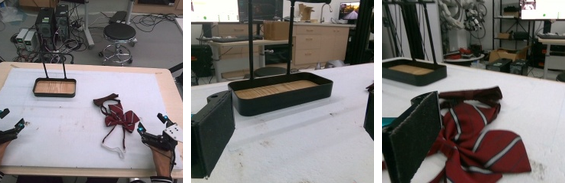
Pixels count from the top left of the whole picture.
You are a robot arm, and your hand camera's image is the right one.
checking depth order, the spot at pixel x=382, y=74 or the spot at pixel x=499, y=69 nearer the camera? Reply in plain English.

It looks like the spot at pixel x=382, y=74 is nearer.

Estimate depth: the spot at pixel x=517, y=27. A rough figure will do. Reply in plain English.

Approximately 3.06 metres.

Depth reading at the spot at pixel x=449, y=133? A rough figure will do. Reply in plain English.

0.21 metres or so.

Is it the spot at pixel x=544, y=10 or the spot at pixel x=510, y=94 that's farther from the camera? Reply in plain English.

I'd go with the spot at pixel x=544, y=10.

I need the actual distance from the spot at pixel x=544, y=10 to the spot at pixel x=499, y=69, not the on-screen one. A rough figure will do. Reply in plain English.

Looks like 0.70 metres.

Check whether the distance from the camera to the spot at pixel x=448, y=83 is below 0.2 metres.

No.

